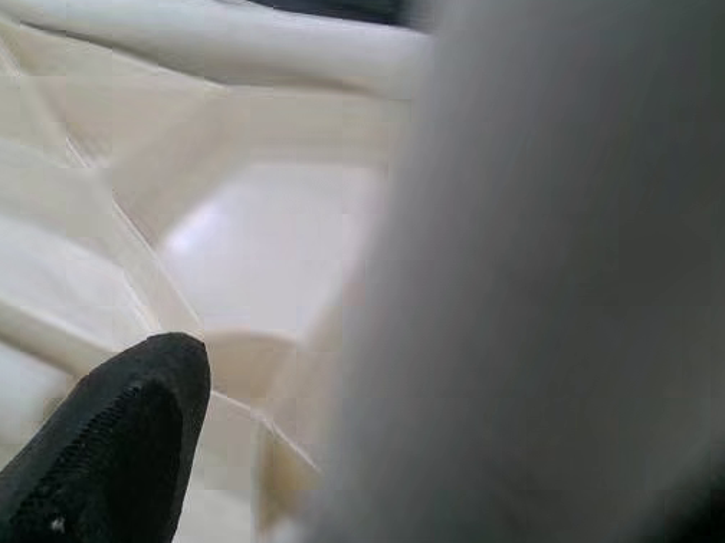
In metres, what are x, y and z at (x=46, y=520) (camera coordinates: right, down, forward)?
(-0.031, 0.024, 0.055)

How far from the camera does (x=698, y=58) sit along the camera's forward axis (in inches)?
2.80

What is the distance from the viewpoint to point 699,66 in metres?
0.070

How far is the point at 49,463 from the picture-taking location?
0.059 meters

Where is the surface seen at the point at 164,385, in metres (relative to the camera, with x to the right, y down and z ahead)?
(-0.027, 0.015, 0.077)

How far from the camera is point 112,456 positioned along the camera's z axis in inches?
2.52

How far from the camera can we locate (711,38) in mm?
72

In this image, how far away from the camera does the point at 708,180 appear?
0.237 feet

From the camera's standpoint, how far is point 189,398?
0.280 ft

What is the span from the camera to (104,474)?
6.2 centimetres

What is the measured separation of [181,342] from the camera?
0.091 meters

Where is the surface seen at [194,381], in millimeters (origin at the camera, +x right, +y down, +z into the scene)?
(-26, 17, 89)
